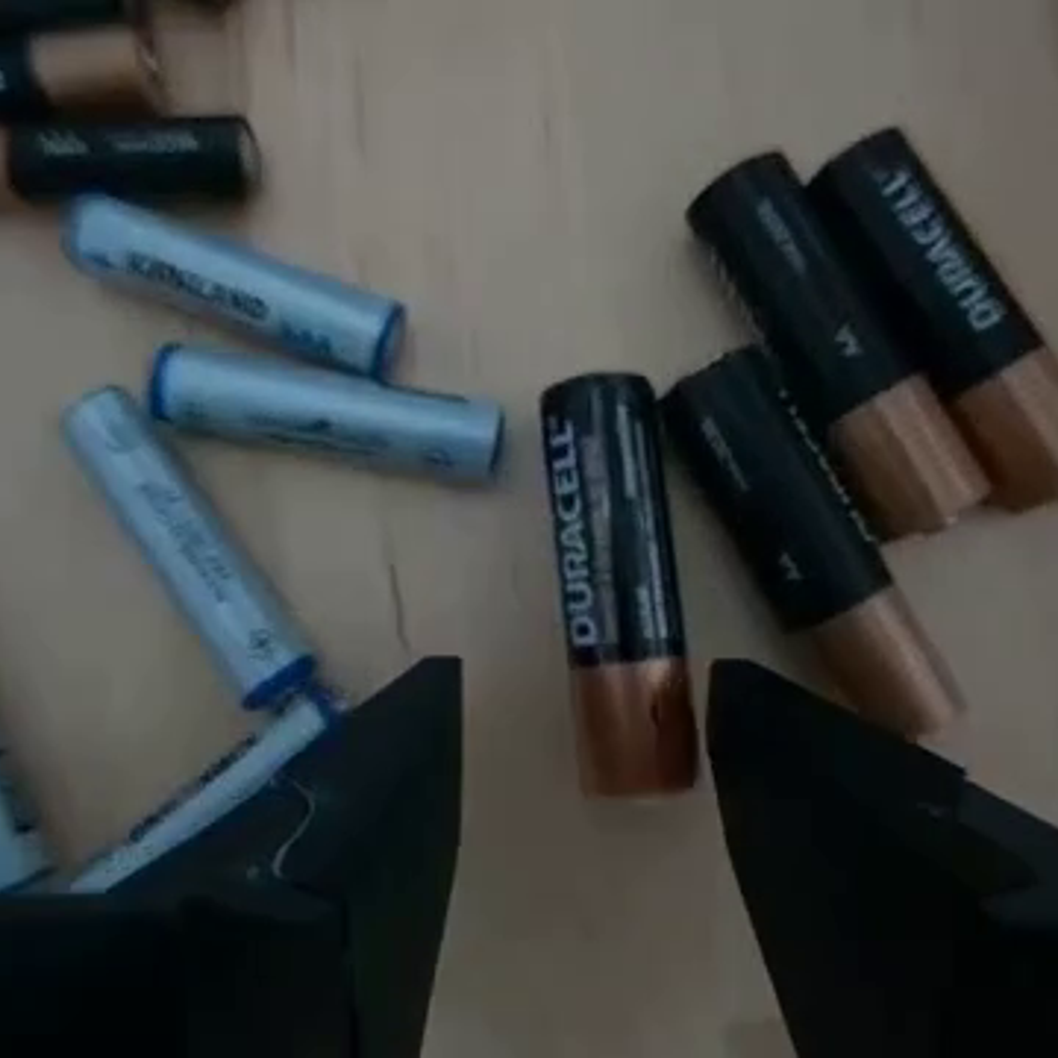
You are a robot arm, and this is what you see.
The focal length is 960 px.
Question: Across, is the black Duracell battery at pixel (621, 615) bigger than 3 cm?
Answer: no

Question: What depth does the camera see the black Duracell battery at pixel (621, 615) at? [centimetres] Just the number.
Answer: 10.5

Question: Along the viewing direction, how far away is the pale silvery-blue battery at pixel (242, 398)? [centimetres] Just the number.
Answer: 11.6

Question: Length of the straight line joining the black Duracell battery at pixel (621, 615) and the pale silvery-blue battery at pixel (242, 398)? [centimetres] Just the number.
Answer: 5.2

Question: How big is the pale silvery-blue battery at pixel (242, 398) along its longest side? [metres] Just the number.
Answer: 0.043

